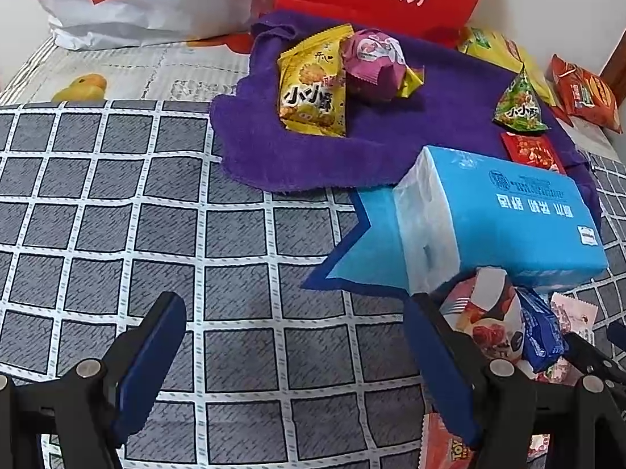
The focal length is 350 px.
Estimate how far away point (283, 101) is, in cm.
21.6
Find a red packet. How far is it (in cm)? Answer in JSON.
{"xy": [529, 151], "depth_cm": 28.7}
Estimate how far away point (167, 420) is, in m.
0.14
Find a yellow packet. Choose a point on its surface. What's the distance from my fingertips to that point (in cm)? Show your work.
Where the fingertips would meet: at (294, 297), depth ≈ 13.1 cm
Yellow packet: at (311, 74), depth ≈ 21.9 cm
Ahead = object depth − fingertip depth = 21.9 − 13.1 = 8.8 cm
Right of the fingertips ≈ 1.1 cm
Down from the fingertips ≈ -12.2 cm
Straight-line distance = √(ahead² + right² + down²) = √(8.8² + 1.1² + (-12.2)²) = 15.1 cm
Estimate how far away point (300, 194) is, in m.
0.23
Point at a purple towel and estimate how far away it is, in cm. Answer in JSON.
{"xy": [450, 112], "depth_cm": 32.8}
